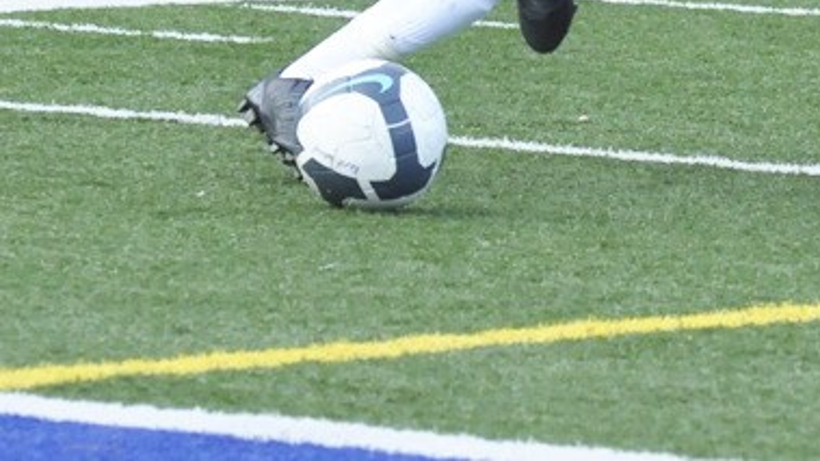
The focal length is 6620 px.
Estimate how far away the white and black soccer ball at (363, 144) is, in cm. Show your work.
Edge pixels: (296, 134), (448, 134)
Real span ≈ 28.1 cm
Apparent span = 448 - 296 = 152 px
Distance from the camera = focal length × real span / apparent span = 6620 × 28.1 / 152 = 1223.8 cm
